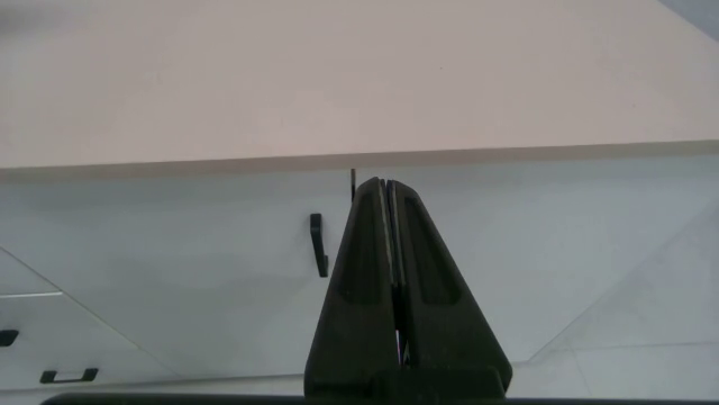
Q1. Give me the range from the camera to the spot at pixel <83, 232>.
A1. 37.6cm.

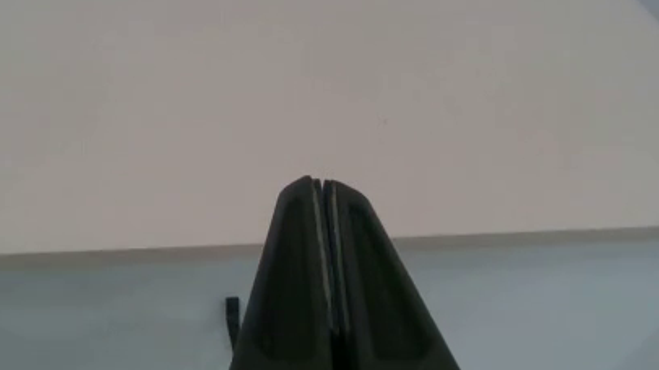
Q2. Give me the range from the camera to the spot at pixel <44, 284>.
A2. 39.1cm.

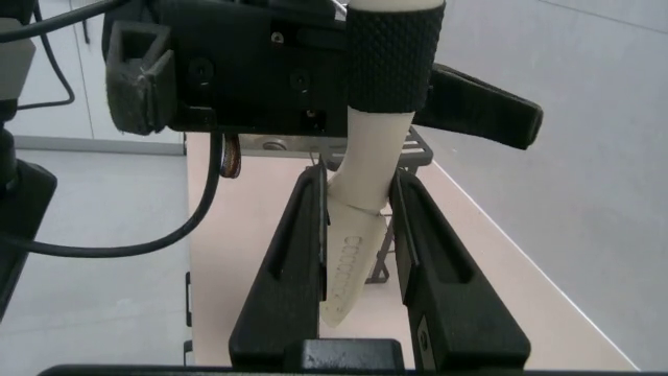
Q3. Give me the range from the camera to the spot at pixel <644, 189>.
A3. 46.1cm.

